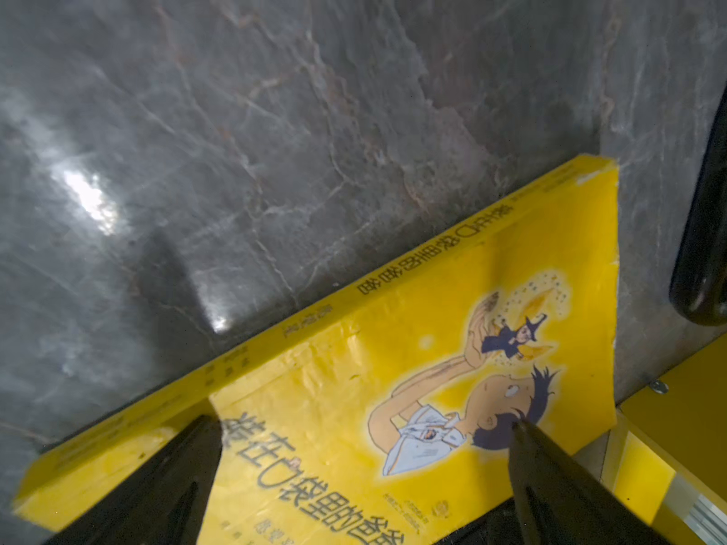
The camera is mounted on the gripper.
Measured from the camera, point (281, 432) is 10.5 centimeters away.
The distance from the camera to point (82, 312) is 7.9 centimeters.
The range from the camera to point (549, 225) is 10.6 centimeters.
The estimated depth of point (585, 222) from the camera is 11.0 centimeters.
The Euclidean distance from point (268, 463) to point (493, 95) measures 13.7 centimeters.
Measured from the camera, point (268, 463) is 10.9 centimeters away.
